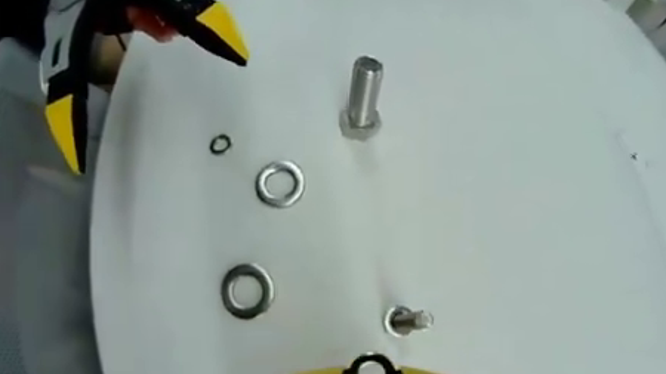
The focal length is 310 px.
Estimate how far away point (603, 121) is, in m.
0.288
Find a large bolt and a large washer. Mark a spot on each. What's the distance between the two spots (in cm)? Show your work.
Large bolt: pixel (363, 96), depth ~ 19.7 cm
Large washer: pixel (247, 290), depth ~ 19.3 cm
Offset across the image ~ 14.9 cm
Depth offset = 19.7 - 19.3 = 0.4 cm
Straight-line distance = sqrt(offset across the image**2 + depth offset**2) = sqrt(14.9**2 + 0.4**2) = 14.9 cm
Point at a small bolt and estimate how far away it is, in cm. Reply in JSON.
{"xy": [407, 320], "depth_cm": 17.6}
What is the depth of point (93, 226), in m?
0.192
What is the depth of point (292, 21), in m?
0.275
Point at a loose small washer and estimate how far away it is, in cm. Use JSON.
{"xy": [218, 144], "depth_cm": 22.3}
